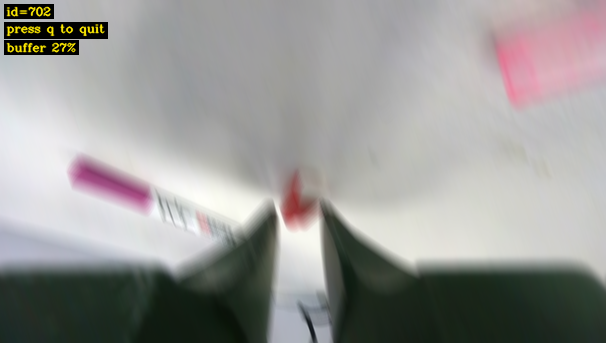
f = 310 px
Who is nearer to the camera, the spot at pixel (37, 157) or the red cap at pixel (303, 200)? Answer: The red cap at pixel (303, 200)
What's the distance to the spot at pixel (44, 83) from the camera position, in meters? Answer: 0.106 m
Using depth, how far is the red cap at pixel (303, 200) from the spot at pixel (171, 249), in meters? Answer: 0.278 m
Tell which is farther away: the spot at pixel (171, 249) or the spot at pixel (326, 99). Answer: The spot at pixel (171, 249)
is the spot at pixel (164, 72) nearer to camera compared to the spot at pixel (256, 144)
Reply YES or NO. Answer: YES
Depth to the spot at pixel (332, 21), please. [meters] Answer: 0.065 m
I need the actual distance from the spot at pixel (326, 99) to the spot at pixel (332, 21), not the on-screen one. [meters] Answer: 0.025 m
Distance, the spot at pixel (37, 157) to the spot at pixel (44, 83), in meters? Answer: 0.092 m
